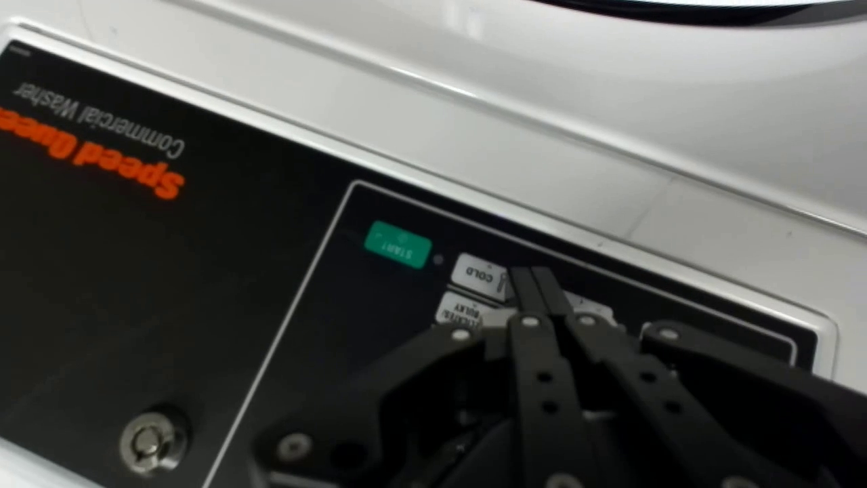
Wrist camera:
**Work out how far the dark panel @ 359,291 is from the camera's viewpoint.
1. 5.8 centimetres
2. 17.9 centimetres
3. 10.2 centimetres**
2.

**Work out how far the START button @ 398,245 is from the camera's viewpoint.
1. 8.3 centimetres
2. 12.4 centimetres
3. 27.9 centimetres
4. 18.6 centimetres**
4.

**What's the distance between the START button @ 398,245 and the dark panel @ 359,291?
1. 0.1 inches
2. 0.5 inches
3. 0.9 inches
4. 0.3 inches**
3.

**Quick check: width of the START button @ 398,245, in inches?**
0.5 inches.

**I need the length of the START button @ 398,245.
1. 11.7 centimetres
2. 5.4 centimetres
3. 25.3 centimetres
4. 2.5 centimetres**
4.

